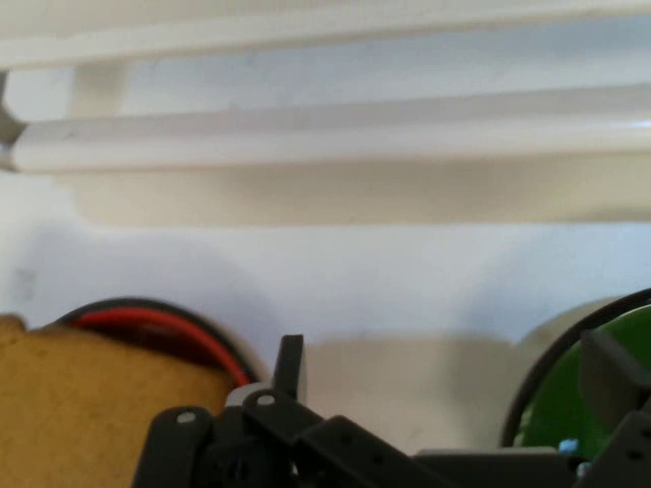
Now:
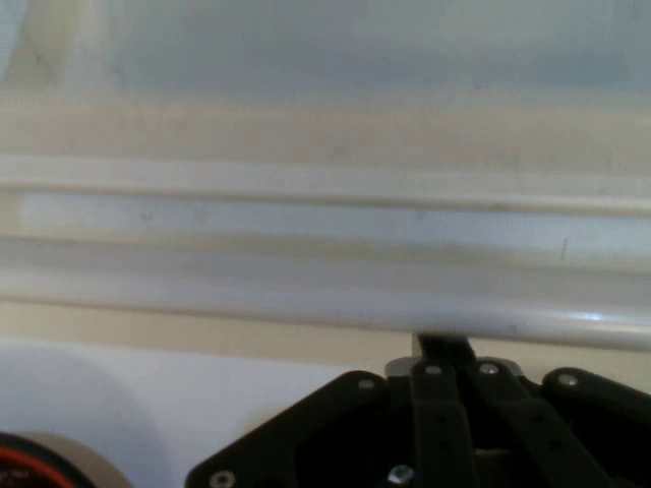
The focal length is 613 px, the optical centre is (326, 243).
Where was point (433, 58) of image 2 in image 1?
out of view
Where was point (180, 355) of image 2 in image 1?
[280, 230]
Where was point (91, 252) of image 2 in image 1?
[209, 119]
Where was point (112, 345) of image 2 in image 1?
[218, 227]
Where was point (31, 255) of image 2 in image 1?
[158, 127]
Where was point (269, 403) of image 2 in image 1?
[364, 266]
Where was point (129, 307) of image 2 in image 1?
[249, 163]
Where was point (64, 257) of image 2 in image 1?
[187, 126]
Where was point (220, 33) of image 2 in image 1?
out of view
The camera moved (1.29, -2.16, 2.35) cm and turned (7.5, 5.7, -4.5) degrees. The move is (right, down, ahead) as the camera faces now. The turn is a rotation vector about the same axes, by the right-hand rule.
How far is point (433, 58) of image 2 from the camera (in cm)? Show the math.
In image 1: out of view, so can't triangulate
Depth ≈ 31.5 cm
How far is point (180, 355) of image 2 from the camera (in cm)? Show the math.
In image 1: (280, 230)
Lens distortion: small
With the camera's turn undone = (280, 230) rotated by (-7.5, -5.7, 4.5) degrees = (216, 305)
Disparity in y = 305 - 355 = -50 px
Pixels from centre = 305 - 243 = 62 px
Depth = (focal length × move down - pixels from centre × move ahead) / disparity = (613 × (-2.16) - 62 × 2.35) / (-50) = (-1324.08 - 145.7) / (-50) = -1469.78 / (-50) = 29.4 cm
